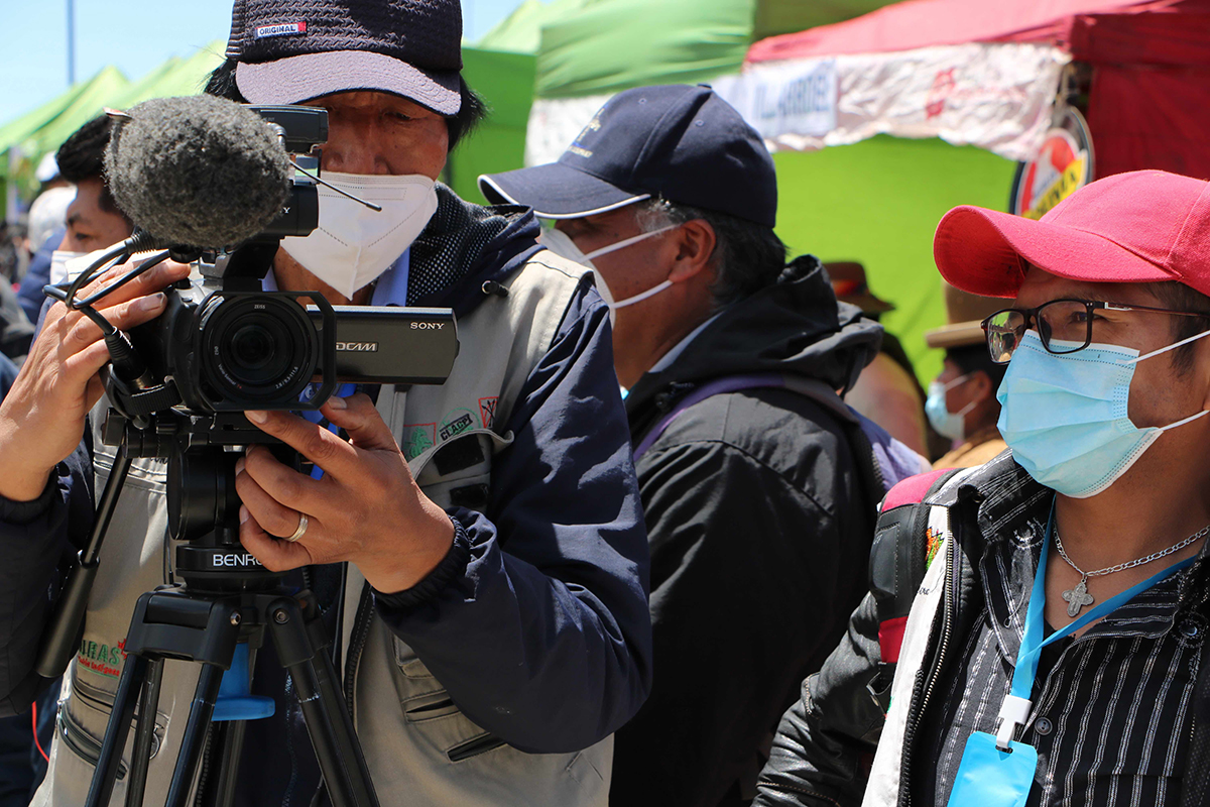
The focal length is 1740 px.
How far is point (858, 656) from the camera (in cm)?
138.0
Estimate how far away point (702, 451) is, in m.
1.594
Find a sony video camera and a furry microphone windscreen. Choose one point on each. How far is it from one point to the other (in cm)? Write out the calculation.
Sony video camera: pixel (276, 327), depth ≈ 103.8 cm
Furry microphone windscreen: pixel (198, 170), depth ≈ 99.1 cm
Difference across the image ≈ 9.4 cm
Depth difference = 103.8 - 99.1 = 4.7 cm
Distance = sqrt(difference across the image^2 + depth difference^2) = sqrt(9.4^2 + 4.7^2) = 10.5 cm
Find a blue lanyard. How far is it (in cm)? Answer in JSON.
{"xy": [1037, 639], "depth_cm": 126.4}
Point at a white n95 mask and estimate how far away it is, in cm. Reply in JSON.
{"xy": [363, 228], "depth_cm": 125.6}
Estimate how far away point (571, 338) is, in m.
1.262
